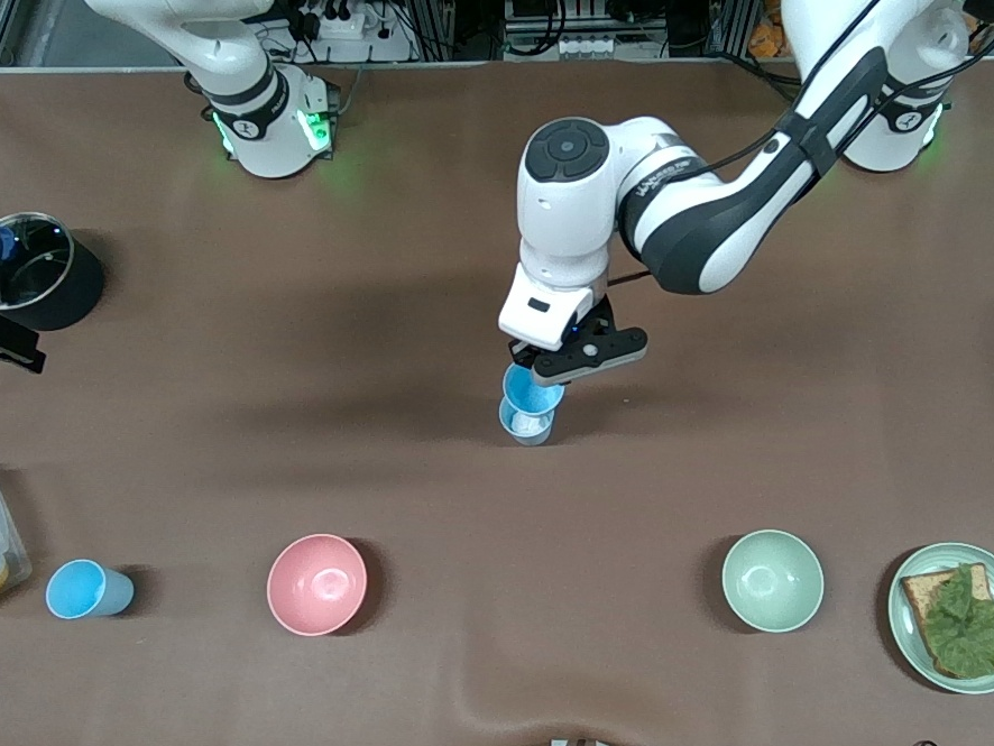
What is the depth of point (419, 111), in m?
1.319
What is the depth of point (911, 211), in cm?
122.7
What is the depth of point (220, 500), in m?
1.086
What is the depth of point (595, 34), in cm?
218.2
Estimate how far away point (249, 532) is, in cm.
107.0
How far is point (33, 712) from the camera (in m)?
0.985
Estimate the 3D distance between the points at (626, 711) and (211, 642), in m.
0.574
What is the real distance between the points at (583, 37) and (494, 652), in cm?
184.5
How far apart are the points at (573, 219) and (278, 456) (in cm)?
70.6
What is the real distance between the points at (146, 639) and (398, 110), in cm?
94.5
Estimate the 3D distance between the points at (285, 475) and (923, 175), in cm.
113.5
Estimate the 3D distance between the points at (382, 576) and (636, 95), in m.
0.913
